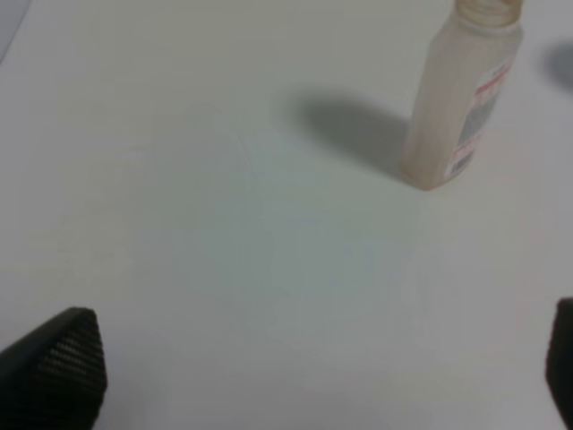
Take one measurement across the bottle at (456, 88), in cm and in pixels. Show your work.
True size ~ 5.1 cm
Edges: (422, 75), (494, 103)
Size in pixels = sqrt((494 - 422)**2 + (103 - 75)**2) = 77 px
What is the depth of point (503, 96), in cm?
48.4
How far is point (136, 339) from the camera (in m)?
0.33
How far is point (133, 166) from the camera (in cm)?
42.7
